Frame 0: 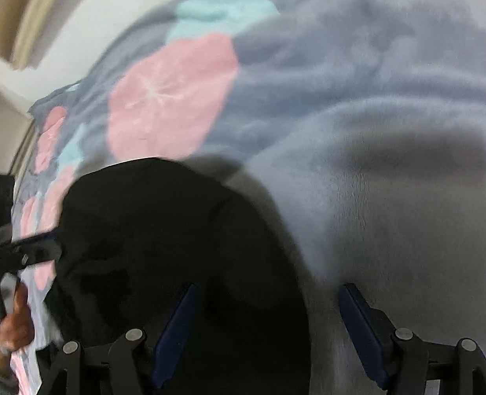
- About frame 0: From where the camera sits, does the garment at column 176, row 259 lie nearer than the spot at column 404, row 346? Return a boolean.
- False
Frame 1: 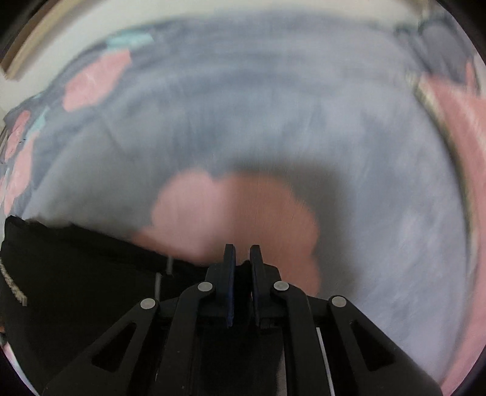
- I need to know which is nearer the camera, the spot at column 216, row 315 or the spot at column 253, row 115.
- The spot at column 216, row 315
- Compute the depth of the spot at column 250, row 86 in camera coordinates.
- Approx. 18.0 cm
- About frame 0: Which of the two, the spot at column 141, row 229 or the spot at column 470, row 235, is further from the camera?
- The spot at column 141, row 229
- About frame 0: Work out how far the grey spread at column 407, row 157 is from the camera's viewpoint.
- Approx. 9.8 cm
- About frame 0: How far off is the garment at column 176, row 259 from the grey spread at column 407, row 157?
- Approx. 14.2 cm
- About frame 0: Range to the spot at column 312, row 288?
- Approx. 10.8 cm
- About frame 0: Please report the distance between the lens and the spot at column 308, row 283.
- Approx. 11.0 cm
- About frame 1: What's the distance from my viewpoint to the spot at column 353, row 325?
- Approx. 5.1 cm
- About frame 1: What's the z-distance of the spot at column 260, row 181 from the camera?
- Approx. 15.1 cm
